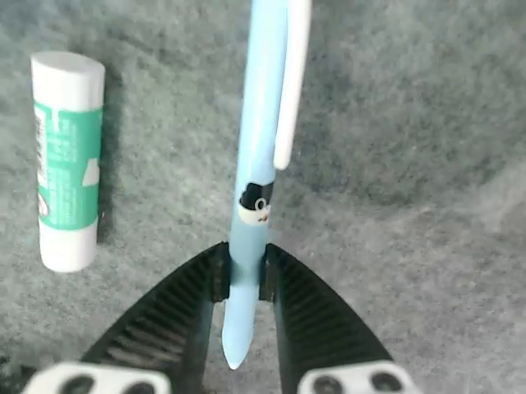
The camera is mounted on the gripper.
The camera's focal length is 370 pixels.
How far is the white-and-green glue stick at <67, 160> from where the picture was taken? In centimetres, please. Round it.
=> Approximately 13 centimetres.
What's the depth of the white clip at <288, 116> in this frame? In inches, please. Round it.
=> The white clip at <288, 116> sits about 4 inches away.
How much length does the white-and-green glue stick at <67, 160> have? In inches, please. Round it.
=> It measures roughly 3 inches.
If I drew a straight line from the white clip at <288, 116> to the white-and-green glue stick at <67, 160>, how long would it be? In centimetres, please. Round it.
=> Estimated: 8 centimetres.
